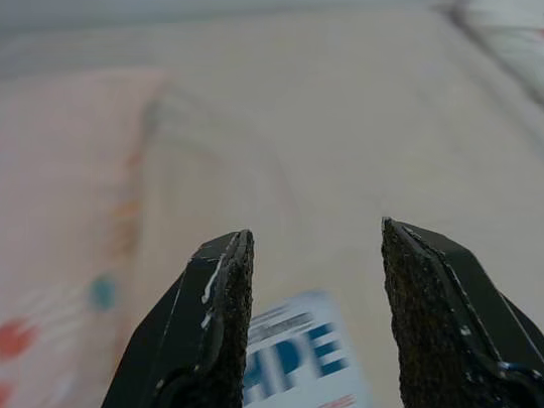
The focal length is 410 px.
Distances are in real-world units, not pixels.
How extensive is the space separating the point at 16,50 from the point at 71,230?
25.96 inches

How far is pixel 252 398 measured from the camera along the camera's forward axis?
0.339 m

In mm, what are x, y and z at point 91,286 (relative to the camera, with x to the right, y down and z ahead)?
(-131, 60, 300)

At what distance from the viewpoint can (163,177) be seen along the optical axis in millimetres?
516

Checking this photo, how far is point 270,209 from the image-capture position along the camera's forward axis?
0.487m

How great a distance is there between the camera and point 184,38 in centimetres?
78.6

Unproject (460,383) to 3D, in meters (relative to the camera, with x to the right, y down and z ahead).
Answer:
(0.030, 0.028, 0.064)

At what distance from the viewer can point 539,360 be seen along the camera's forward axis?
5.9cm

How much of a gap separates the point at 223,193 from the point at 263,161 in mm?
74

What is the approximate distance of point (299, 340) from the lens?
35.5 cm

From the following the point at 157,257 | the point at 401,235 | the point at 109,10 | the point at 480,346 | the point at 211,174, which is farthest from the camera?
the point at 109,10

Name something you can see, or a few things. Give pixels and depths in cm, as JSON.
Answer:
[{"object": "book", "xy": [301, 383], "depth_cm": 33.7}]

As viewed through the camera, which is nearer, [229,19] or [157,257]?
[157,257]

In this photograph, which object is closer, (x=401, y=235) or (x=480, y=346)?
(x=480, y=346)

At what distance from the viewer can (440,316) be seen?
0.070 m

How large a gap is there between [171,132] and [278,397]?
1.239 ft

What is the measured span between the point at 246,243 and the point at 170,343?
1.52 inches

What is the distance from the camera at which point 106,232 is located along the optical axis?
341mm
